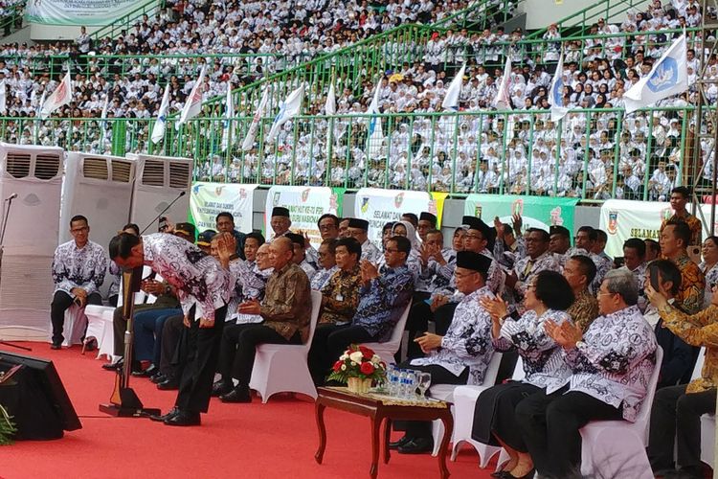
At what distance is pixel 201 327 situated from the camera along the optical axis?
8.76 m

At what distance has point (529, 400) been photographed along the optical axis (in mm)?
7191

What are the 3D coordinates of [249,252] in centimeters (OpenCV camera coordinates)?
(-107, 13, 1166)

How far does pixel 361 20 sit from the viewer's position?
1086 inches

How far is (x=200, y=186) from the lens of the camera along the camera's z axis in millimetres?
21875

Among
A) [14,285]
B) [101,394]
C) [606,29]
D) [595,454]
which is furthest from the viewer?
[606,29]

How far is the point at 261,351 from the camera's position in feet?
33.9

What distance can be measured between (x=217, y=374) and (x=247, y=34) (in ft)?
66.5

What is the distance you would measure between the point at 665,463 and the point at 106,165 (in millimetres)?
9085

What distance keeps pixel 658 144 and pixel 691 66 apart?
292 cm

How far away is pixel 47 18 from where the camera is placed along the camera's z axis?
1421 inches

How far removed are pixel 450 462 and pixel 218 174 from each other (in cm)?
1470

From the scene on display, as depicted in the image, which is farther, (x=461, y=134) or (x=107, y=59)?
(x=107, y=59)

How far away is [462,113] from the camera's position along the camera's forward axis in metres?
17.5

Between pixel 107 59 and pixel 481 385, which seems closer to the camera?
pixel 481 385

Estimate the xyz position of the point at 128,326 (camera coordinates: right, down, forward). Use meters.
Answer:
(-1.72, 0.65, 8.95)

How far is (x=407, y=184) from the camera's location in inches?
717

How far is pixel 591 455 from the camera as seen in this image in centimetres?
697

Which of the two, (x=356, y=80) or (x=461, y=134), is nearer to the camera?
(x=461, y=134)

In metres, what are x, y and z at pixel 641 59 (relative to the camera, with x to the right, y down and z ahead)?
(4.40, -2.79, 18.64)

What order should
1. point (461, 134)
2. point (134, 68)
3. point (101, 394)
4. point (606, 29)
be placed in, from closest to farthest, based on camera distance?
point (101, 394)
point (461, 134)
point (606, 29)
point (134, 68)

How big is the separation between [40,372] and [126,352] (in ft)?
3.59

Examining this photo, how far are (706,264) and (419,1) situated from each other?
18232 millimetres
